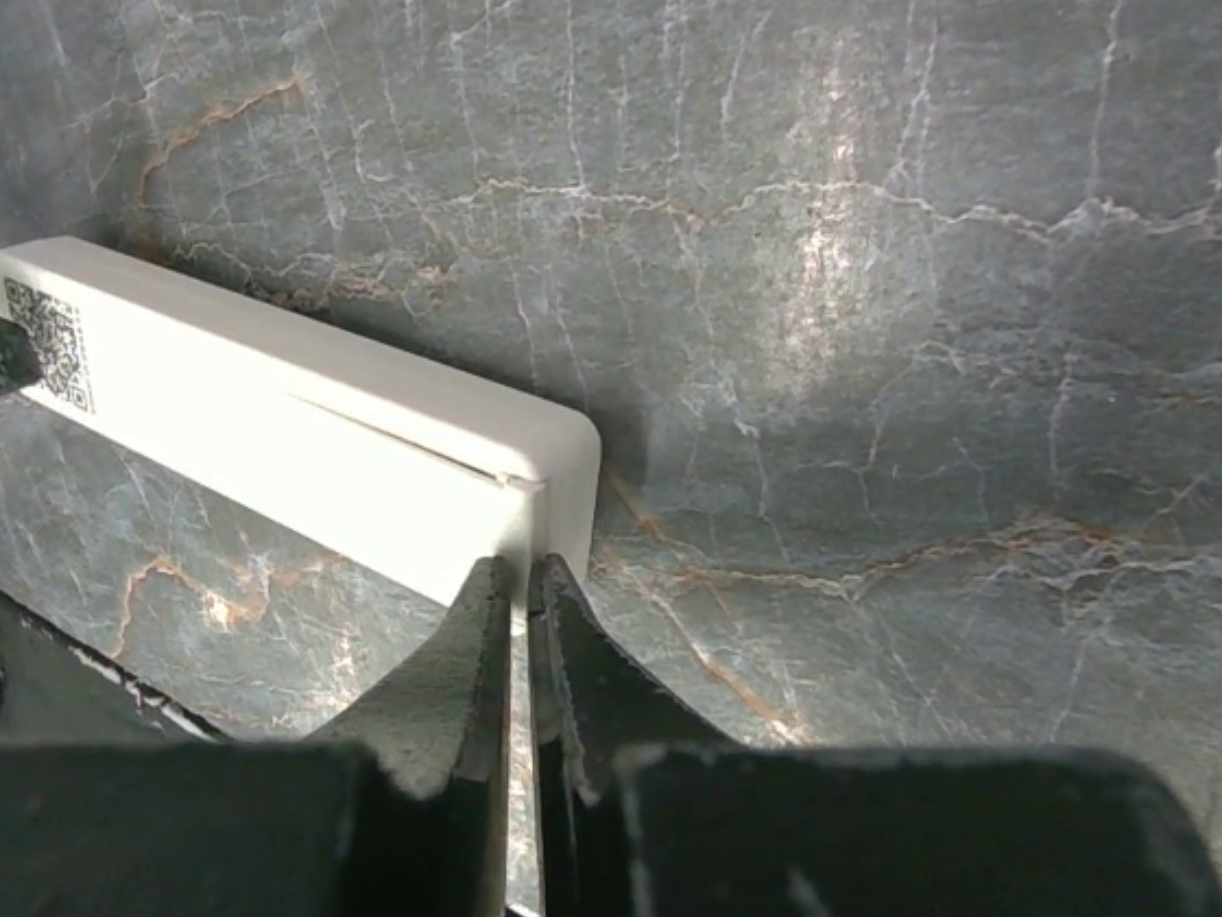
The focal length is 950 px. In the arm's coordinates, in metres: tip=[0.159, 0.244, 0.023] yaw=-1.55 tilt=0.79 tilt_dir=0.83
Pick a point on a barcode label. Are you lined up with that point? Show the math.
Barcode label: at (44, 315)
Where the gripper would land if lowered straight down: (585, 531)
Offset right in the image ≈ -0.115 m
Offset up in the image ≈ 0.027 m
Image right, in the arm's axes = (cos(yaw), sin(yaw)) = (cos(-1.55), sin(-1.55)) = (0.021, -1.000)
Image up, in the arm's axes = (-sin(yaw), cos(yaw)) = (1.000, 0.021)
Move = offset right · image right + offset up · image up = -0.115 · (0.021, -1.000) + 0.027 · (1.000, 0.021) = (0.025, 0.116) m
Target = tip + move = (0.159, 0.244) + (0.025, 0.116) = (0.184, 0.360) m
Length of the move = √(0.025² + 0.116²) = 0.119 m
Lined up (within 0.02 m)? 0.119 ≥ 0.02, so no
